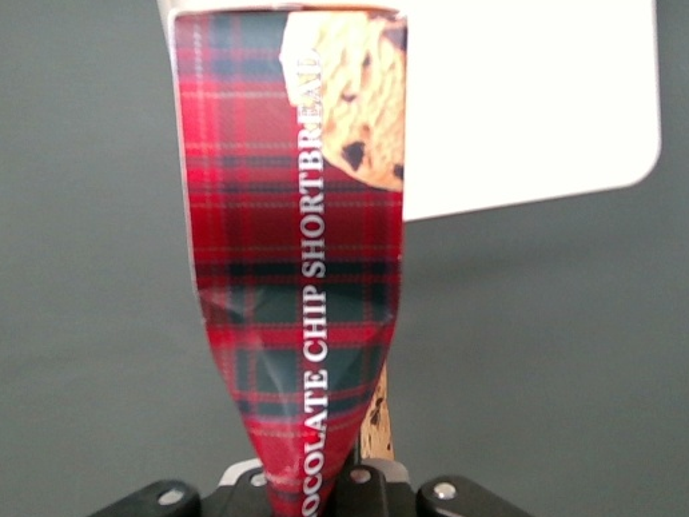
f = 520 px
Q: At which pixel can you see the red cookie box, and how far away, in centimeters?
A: (298,245), 9.0 centimeters
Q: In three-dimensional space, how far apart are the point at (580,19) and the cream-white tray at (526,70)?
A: 5.7 centimeters
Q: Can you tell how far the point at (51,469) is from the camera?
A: 46.3 centimeters
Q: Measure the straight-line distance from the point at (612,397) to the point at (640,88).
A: 27.7 centimeters
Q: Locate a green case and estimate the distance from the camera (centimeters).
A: I can't see the green case here.
